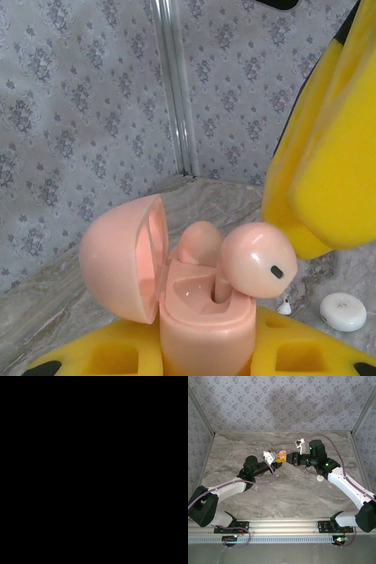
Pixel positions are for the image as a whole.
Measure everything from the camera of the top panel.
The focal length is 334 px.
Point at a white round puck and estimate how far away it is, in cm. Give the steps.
Pixel: (343, 311)
Endpoints: (320, 312), (366, 312)
Span in the image = 366 - 320 = 46 px
Real span ≈ 4.9 cm
Depth = focal length * real span / span in the image = 334 * 4.9 / 46 = 35.6 cm
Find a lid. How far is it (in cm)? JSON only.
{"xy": [121, 263], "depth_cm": 6.1}
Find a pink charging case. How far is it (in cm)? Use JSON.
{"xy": [204, 326], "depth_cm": 6.0}
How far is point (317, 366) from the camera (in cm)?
6.6
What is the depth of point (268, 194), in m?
0.081
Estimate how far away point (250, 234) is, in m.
0.066
